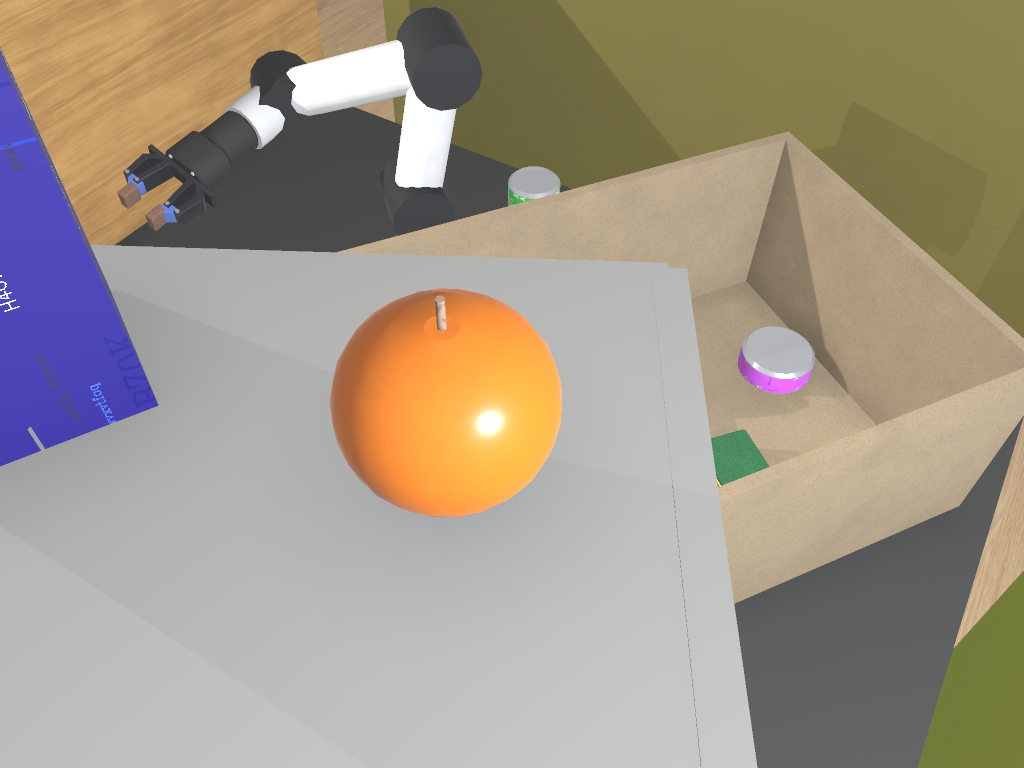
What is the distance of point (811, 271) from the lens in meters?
1.03

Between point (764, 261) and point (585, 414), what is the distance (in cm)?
89.6

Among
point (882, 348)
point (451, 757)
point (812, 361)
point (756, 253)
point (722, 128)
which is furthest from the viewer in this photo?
point (722, 128)

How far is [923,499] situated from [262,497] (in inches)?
30.98

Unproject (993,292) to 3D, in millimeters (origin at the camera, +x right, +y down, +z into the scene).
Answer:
(690, -131, 1264)

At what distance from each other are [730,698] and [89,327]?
204mm

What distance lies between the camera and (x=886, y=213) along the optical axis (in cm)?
127.4

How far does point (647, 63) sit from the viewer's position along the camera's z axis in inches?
52.10

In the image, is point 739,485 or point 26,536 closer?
point 26,536

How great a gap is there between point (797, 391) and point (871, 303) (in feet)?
0.46

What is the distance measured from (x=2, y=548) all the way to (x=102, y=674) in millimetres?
54

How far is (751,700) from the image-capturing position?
80.3cm

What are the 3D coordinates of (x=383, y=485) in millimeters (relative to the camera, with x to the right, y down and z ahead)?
(-34, 27, 233)

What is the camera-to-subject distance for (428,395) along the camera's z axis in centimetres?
21.9

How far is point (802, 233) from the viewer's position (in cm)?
103.0

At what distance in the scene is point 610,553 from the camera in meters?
0.25

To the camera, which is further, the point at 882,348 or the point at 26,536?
the point at 882,348

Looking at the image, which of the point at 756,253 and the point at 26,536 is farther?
the point at 756,253

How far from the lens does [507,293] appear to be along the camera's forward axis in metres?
0.33

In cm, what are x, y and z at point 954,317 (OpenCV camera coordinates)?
(42.8, -6.4, 85.3)

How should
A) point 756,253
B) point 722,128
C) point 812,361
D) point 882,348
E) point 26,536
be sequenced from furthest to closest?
point 722,128, point 756,253, point 812,361, point 882,348, point 26,536

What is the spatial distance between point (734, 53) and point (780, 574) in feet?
2.48

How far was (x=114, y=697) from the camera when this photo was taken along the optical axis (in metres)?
0.23
